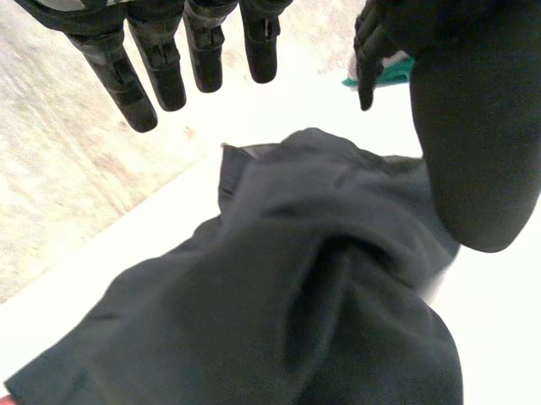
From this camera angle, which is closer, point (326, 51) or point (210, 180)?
point (210, 180)

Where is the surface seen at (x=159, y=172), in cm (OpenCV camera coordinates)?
(-23.8, -7.0, 70.4)

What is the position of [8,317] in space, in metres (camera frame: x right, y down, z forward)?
(-0.402, 0.172, 0.503)

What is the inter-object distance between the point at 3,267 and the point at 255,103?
616 mm

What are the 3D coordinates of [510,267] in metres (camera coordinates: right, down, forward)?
(0.177, 0.046, 0.243)

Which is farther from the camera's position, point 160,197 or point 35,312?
point 160,197

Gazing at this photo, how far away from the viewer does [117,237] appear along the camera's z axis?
58.4 centimetres

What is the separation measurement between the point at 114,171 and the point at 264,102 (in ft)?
1.33

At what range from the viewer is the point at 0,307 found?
55.0 cm

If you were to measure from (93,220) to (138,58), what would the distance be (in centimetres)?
32.8

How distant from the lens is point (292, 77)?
901 millimetres

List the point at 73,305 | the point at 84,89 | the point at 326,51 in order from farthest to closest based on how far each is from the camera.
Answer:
1. the point at 326,51
2. the point at 84,89
3. the point at 73,305

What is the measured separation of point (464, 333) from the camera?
212mm

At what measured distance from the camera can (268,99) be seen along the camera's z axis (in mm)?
858

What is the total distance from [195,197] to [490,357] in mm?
467

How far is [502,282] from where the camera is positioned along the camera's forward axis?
23.6cm

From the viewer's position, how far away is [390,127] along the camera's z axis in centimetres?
46.4

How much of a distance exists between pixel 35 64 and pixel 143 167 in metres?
0.24

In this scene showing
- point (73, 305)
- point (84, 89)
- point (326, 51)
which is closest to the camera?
point (73, 305)

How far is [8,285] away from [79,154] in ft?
0.83

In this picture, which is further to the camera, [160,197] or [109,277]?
[160,197]

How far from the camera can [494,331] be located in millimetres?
210

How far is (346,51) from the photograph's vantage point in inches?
40.21
